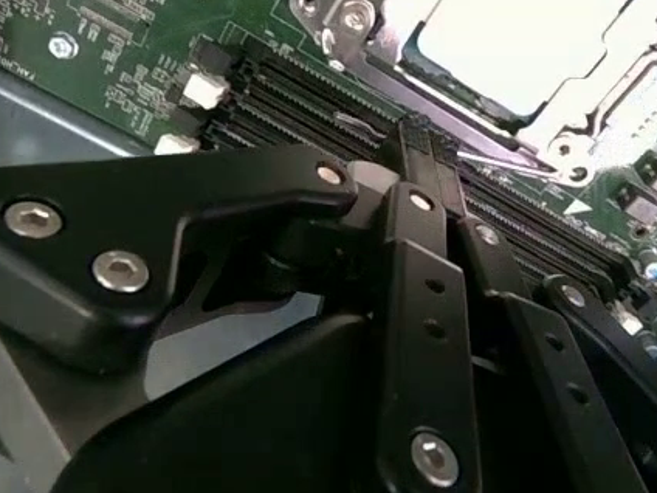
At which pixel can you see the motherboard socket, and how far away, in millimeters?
[341, 5], 154 millimeters

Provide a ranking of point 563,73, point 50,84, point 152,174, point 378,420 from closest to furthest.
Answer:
1. point 378,420
2. point 152,174
3. point 563,73
4. point 50,84

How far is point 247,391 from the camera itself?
0.234 feet

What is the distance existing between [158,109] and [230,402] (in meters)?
0.131

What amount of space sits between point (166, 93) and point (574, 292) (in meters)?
0.123

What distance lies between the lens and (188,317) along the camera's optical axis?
99mm

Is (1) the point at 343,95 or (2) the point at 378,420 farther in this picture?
(1) the point at 343,95

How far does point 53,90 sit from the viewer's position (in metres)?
0.180

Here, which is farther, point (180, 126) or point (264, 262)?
point (180, 126)

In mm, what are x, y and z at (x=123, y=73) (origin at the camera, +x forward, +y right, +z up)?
(175, -58, 49)

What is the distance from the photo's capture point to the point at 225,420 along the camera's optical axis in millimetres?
67

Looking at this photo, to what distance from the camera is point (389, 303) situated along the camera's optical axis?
8.4 cm

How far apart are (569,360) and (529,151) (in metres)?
0.100

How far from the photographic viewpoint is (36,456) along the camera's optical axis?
0.229 ft

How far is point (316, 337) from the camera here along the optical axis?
0.083 m

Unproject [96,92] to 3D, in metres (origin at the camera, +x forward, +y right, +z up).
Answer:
(0.179, -0.067, 0.045)

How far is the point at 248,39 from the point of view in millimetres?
164

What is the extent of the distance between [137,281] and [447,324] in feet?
0.133
